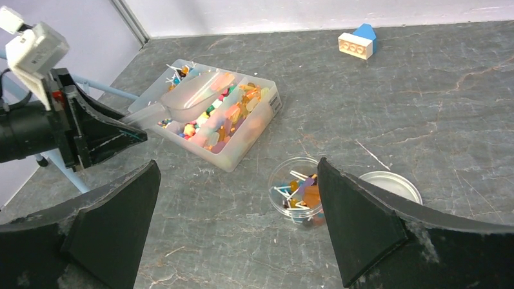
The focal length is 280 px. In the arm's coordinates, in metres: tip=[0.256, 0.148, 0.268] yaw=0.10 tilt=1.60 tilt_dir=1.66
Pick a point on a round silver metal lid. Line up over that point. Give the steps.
Round silver metal lid: pixel (387, 180)
Spot straight below the gripper: (311, 280)
Gap right in the image ≈ 0.119 m
Gap up in the image ≈ 0.112 m
Image right, in the arm's axes = (cos(yaw), sin(yaw)) = (cos(0.10), sin(0.10)) = (0.995, 0.100)
Image up, in the arm's axes = (-sin(yaw), cos(yaw)) = (-0.100, 0.995)
Move = gap right · image right + gap up · image up = 0.119 · (0.995, 0.100) + 0.112 · (-0.100, 0.995) = (0.107, 0.123) m
Target = tip + move = (0.256, 0.148) + (0.107, 0.123) = (0.363, 0.271) m
Length of the move = √(0.107² + 0.123²) = 0.163 m
Lined up to begin with (within 0.02 m)? 0.163 ≥ 0.02, so no
